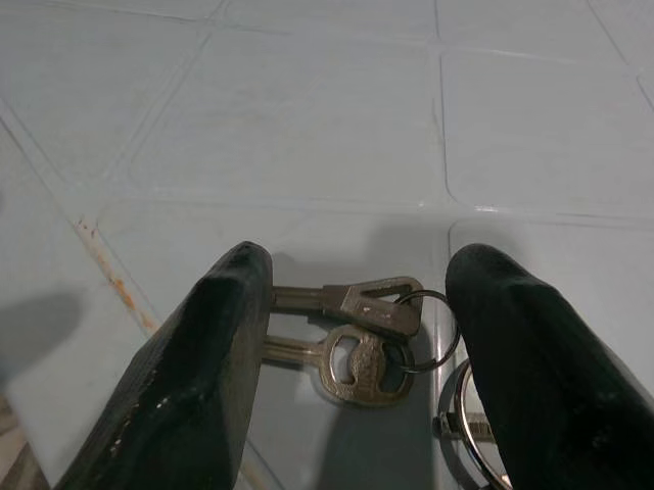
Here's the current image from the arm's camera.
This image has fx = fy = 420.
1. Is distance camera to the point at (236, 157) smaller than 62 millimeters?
No
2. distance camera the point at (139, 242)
Around 126 millimeters
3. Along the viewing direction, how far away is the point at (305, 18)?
Around 209 millimeters
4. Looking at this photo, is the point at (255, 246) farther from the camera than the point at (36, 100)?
No
